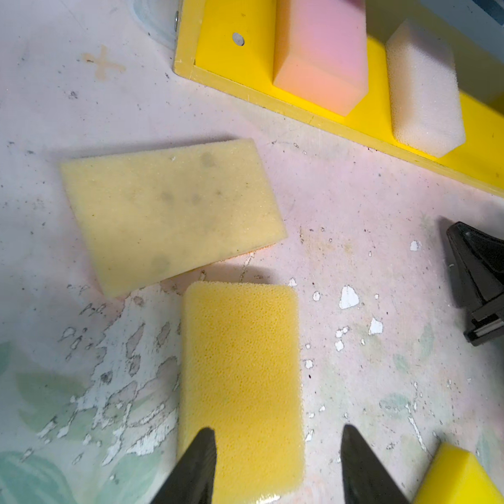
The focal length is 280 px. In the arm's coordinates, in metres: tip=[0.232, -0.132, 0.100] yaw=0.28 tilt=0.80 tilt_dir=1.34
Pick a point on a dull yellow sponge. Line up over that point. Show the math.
Dull yellow sponge: at (240, 358)
Going straight down, the gripper lands at: (216, 402)
Error right in the image ~ 0.013 m
Error up in the image ~ 0.020 m
Image right, in the arm's axes = (cos(yaw), sin(yaw)) = (cos(0.28), sin(0.28)) = (0.961, 0.276)
Image up, in the arm's axes = (-sin(yaw), cos(yaw)) = (-0.276, 0.961)
Move = error right * image right + error up * image up = 0.013 * (0.961, 0.276) + 0.020 * (-0.276, 0.961) = (0.007, 0.023) m
Goal = tip + move = (0.232, -0.132) + (0.007, 0.023) = (0.239, -0.109) m
Distance to move = sqrt(0.007**2 + 0.023**2) = 0.024 m
Lined up before the move (within 0.02 m)? 0.024 >= 0.02, so no
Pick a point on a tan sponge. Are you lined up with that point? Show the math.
Tan sponge: at (171, 214)
Going straight down, the gripper lands at: (216, 402)
Error right in the image ~ -0.029 m
Error up in the image ~ 0.096 m
Image right, in the arm's axes = (cos(yaw), sin(yaw)) = (cos(0.28), sin(0.28)) = (0.961, 0.276)
Image up, in the arm's axes = (-sin(yaw), cos(yaw)) = (-0.276, 0.961)
Move = error right * image right + error up * image up = -0.029 * (0.961, 0.276) + 0.096 * (-0.276, 0.961) = (-0.054, 0.084) m
Goal = tip + move = (0.232, -0.132) + (-0.054, 0.084) = (0.178, -0.048) m
Distance to move = sqrt((-0.054)**2 + 0.084**2) = 0.100 m
Lined up (within 0.02 m)? 0.100 >= 0.02, so no
